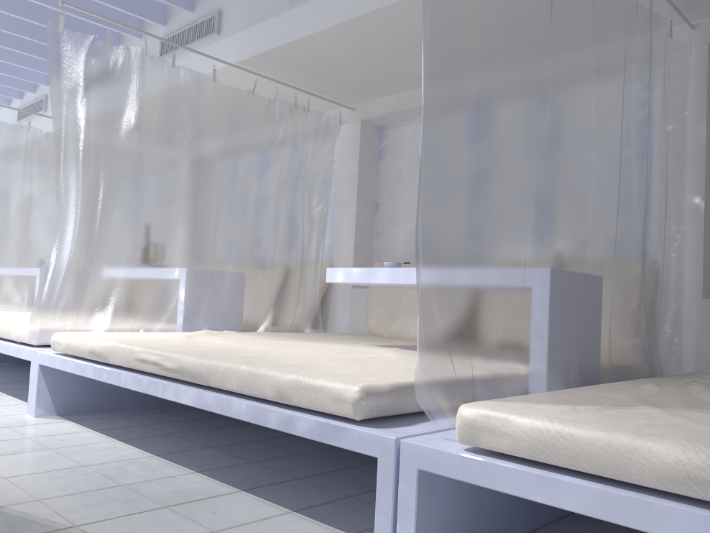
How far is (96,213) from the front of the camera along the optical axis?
3.21 meters

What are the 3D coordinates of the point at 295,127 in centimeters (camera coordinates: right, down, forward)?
(-38, -90, 413)

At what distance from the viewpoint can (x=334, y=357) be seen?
7.15 ft

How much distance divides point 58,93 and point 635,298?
9.07ft

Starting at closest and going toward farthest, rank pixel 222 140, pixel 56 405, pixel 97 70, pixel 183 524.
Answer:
pixel 183 524 → pixel 56 405 → pixel 97 70 → pixel 222 140

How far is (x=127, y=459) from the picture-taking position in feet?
7.49

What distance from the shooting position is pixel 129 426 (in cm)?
283

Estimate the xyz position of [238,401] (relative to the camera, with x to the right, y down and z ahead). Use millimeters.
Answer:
(-340, 393, 1864)

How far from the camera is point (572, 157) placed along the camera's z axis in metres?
2.05

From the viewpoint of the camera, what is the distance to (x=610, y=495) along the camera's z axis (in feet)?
3.64

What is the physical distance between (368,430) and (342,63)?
2742 millimetres

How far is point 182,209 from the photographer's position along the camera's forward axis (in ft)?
11.6

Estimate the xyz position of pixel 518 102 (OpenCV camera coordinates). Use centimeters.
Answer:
(47, -47, 184)

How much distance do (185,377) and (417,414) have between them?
0.79 metres

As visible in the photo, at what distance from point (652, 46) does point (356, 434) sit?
2.07 metres

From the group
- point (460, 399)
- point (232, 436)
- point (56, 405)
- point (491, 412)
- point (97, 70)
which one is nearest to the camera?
point (491, 412)

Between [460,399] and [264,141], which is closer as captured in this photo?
[460,399]

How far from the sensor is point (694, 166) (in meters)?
2.94

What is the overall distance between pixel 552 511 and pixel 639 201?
130 cm

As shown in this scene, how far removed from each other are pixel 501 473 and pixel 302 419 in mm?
593

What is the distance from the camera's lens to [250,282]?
12.6 ft

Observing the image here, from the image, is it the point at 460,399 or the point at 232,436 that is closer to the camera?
the point at 460,399

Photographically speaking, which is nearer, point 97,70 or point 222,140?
point 97,70
